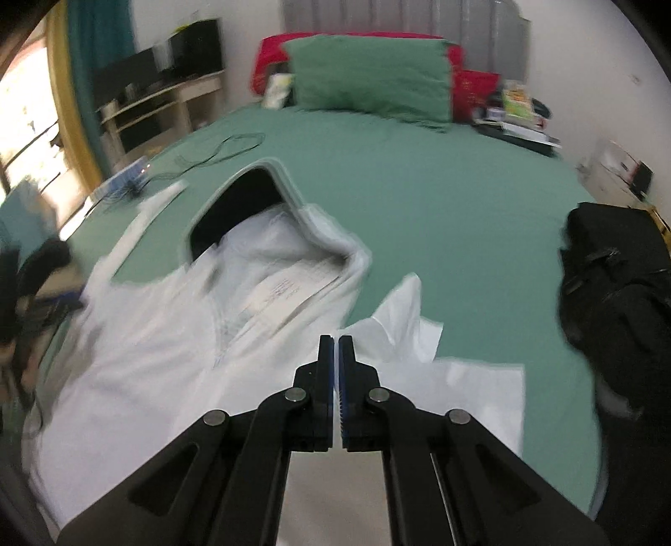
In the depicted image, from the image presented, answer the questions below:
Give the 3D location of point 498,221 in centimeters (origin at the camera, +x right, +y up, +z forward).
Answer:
(27.8, 9.9, 37.4)

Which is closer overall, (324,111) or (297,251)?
(297,251)

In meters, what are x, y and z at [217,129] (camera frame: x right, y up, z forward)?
(-0.478, 0.603, 0.834)

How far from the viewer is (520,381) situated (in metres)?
0.203

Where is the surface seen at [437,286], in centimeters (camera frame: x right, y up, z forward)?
(12.1, -0.8, 29.2)

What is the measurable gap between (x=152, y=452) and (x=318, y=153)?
63.0 cm

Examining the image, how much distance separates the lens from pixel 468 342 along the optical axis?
0.792 feet

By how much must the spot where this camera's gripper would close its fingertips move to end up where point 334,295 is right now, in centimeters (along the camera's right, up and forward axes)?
(-0.3, 2.1, 13.0)

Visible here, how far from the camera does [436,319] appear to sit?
10.35 inches

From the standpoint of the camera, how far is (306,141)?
0.626m

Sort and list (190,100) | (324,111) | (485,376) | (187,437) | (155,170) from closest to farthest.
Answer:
(187,437) → (485,376) → (155,170) → (324,111) → (190,100)

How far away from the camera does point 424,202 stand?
409mm

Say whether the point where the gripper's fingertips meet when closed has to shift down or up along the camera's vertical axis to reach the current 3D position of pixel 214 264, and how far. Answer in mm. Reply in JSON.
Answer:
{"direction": "up", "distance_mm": 55}

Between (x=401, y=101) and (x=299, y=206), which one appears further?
(x=401, y=101)

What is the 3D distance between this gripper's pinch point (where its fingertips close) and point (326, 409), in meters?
0.060

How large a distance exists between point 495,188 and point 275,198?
17.53 inches

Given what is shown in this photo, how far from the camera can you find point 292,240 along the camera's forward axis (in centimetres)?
30.5

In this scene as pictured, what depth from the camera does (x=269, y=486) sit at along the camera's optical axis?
3.9 cm

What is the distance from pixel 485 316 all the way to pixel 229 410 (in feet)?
0.932

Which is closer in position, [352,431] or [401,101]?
[352,431]

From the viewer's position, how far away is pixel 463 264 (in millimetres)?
314

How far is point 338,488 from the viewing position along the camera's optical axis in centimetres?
16.0

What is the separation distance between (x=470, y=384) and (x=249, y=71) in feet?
6.715

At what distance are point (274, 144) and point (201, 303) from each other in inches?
21.00

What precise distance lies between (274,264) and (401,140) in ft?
1.749

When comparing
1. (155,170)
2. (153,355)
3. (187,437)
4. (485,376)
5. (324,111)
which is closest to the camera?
(187,437)

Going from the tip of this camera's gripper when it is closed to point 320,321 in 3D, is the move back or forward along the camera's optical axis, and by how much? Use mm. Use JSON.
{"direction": "forward", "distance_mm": 115}
